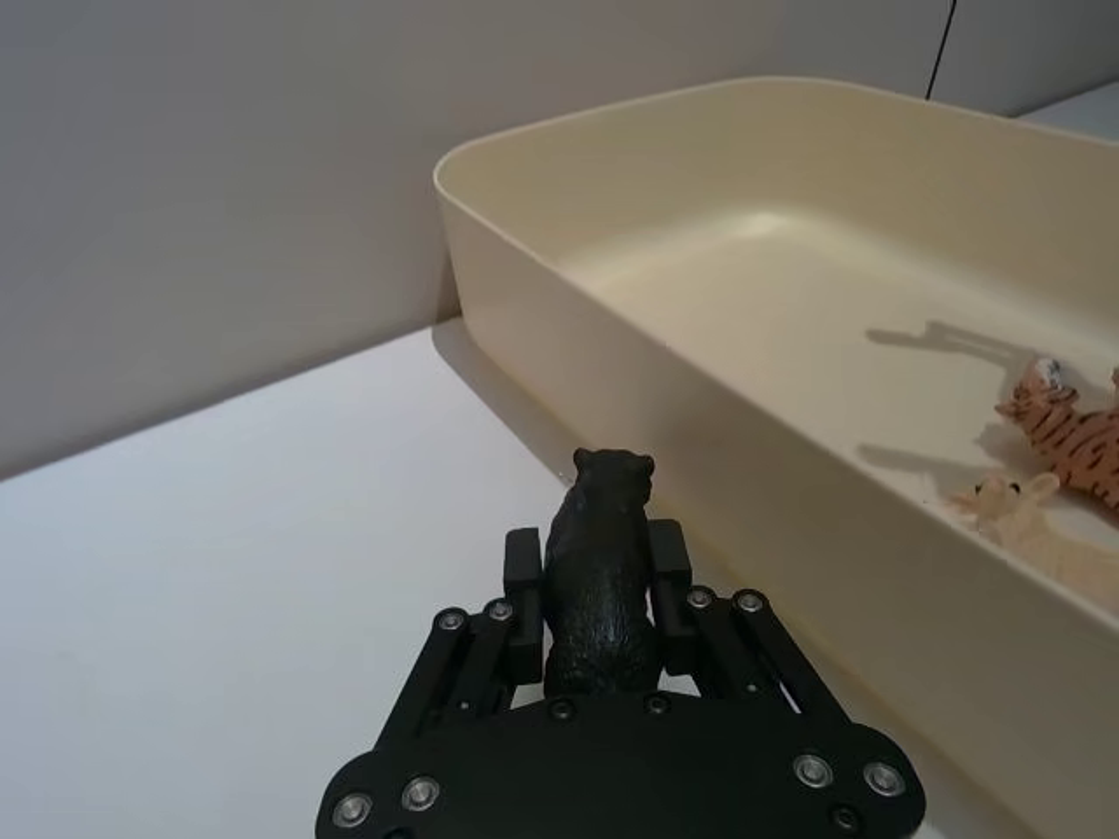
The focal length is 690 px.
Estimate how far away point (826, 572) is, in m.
0.17
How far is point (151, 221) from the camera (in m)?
0.24
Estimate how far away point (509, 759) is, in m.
0.11
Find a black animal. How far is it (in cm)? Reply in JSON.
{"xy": [597, 558], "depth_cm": 15.9}
